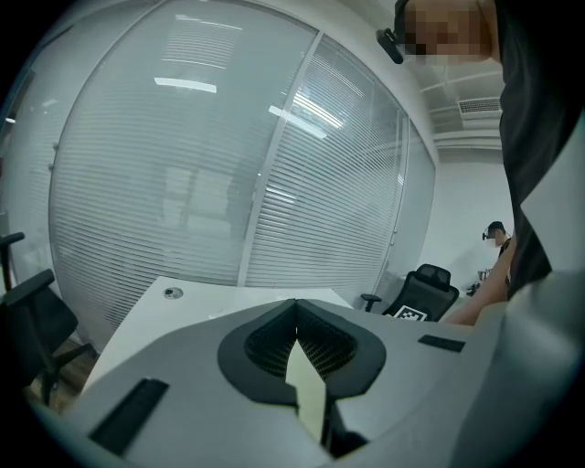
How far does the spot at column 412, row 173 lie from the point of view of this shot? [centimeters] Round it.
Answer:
I'd say 98 centimeters.
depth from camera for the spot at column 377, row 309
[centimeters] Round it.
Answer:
About 116 centimeters from the camera.
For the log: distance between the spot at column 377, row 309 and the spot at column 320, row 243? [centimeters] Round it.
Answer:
Roughly 113 centimeters in a straight line.
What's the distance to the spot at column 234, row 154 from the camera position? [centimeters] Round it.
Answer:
Its depth is about 43 centimeters.
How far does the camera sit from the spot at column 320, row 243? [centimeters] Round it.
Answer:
The spot at column 320, row 243 sits about 67 centimeters away.
